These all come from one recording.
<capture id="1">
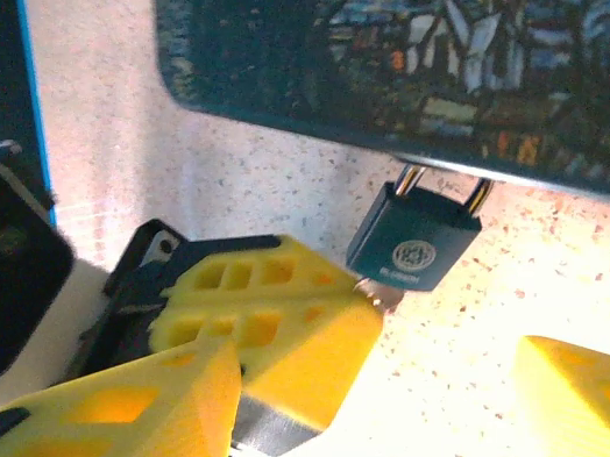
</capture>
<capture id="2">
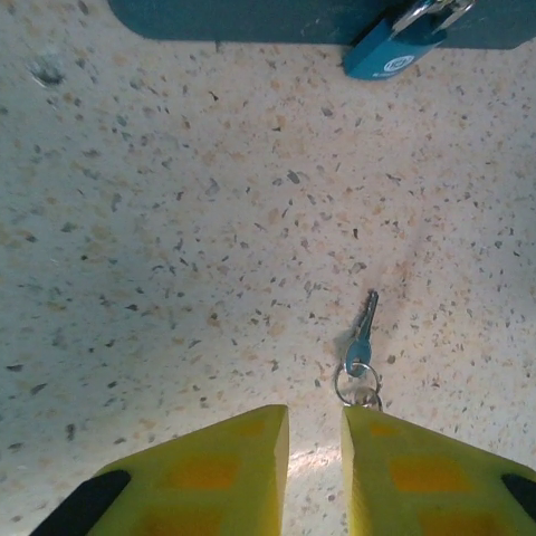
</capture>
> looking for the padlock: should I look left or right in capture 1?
right
